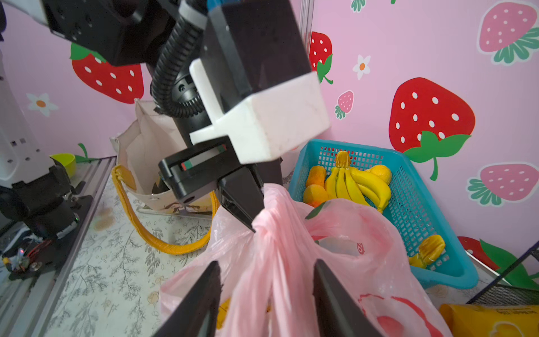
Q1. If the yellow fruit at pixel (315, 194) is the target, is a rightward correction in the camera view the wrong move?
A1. no

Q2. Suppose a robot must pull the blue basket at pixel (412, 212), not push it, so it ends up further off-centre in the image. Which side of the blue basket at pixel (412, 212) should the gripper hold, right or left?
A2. right

